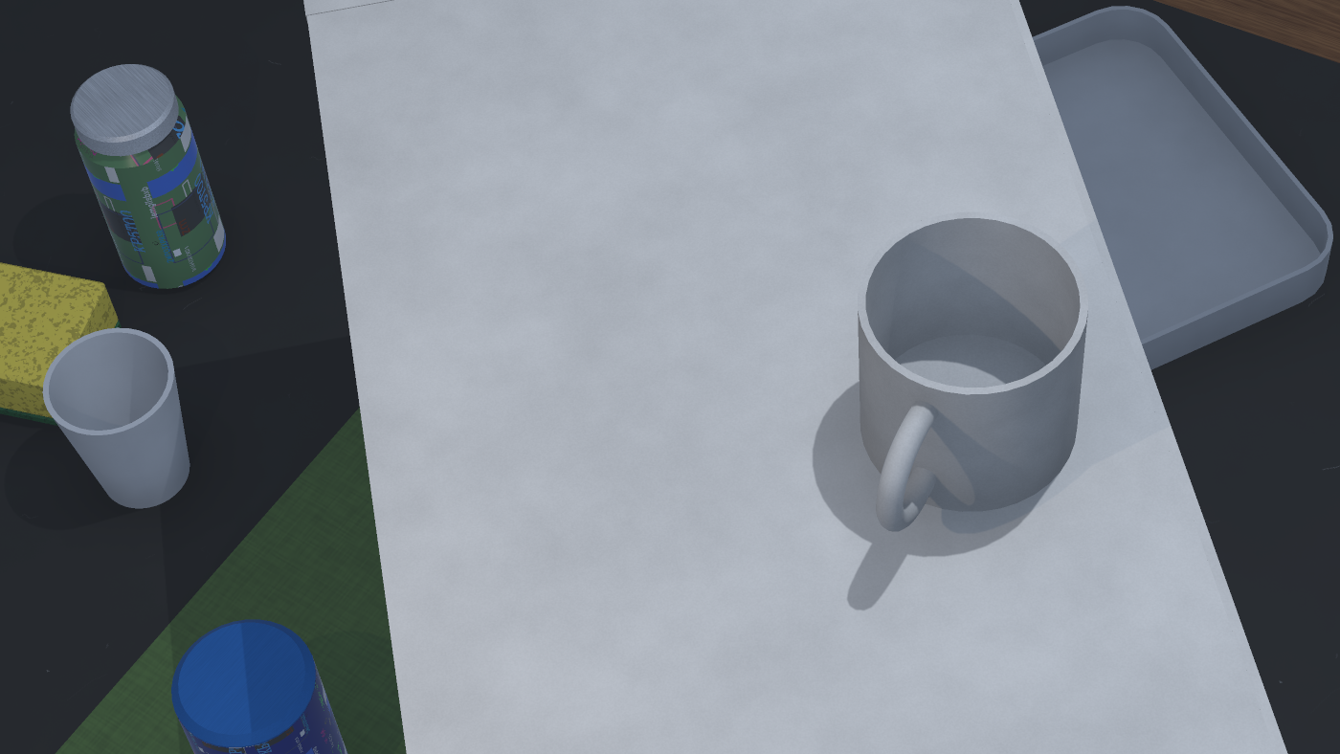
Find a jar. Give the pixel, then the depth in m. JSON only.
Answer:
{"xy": [147, 175], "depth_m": 1.414}

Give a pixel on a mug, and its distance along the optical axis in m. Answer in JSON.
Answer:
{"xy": [969, 334], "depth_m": 1.052}

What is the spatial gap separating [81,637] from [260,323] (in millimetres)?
212

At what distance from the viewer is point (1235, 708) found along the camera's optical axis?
953mm

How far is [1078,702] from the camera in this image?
0.958 meters

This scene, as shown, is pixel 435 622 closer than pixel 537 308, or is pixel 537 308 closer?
pixel 435 622

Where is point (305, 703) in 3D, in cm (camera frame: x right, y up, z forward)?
(-16.4, -14.7, 119.8)

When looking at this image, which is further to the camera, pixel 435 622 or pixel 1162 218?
pixel 1162 218

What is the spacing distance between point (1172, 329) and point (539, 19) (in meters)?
0.414

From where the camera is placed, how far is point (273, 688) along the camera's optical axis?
1199 mm

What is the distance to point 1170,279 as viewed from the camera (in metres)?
1.449

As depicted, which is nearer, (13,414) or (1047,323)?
(1047,323)

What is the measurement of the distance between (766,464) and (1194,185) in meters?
0.543

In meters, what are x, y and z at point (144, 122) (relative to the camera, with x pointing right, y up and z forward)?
(-0.276, 0.133, 1.397)

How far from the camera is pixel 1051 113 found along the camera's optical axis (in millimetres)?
1122

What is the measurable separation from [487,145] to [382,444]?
15.6 centimetres

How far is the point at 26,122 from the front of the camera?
1580 millimetres

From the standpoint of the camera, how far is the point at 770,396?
3.434ft

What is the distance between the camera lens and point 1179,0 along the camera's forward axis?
2678 mm
